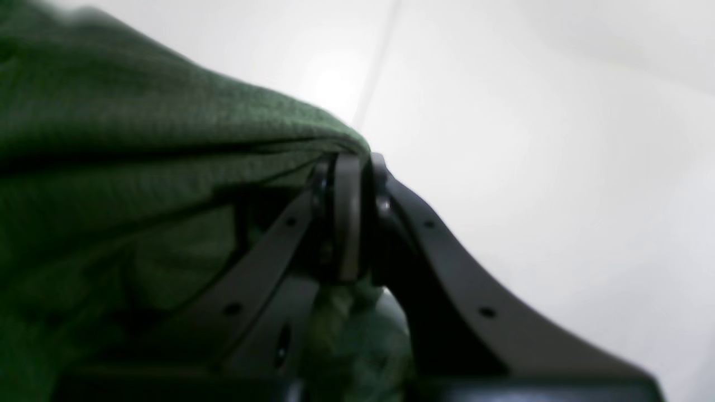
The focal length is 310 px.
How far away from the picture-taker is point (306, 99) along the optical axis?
0.161 meters

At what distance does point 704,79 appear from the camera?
0.676 feet

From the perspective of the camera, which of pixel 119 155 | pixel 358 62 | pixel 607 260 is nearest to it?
pixel 119 155

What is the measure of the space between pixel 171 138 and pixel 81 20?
0.224ft

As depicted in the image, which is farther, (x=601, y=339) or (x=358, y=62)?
(x=601, y=339)

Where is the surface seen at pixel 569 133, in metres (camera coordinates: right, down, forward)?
(0.134, -0.043, 0.193)

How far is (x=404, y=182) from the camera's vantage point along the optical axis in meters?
0.178

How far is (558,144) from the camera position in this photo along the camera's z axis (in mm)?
193

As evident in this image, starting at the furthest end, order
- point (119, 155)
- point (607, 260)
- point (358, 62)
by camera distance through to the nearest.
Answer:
point (607, 260), point (358, 62), point (119, 155)

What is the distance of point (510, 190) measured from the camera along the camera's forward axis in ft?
0.630

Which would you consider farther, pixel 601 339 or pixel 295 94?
pixel 601 339

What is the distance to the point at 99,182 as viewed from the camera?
0.123m

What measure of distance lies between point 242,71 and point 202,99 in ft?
0.116

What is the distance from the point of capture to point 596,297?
0.219 meters

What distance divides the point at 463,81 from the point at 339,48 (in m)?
0.072

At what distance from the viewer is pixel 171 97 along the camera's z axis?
0.125 meters

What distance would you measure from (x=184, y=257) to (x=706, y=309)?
0.381 m

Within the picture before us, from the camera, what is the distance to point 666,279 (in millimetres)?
229

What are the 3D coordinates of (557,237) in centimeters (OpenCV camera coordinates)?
(13.3, 2.4, 20.4)

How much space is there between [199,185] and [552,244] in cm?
21.4

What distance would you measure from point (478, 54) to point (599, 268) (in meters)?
0.171

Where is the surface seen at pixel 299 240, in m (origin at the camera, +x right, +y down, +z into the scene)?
(-0.015, 0.010, 0.078)
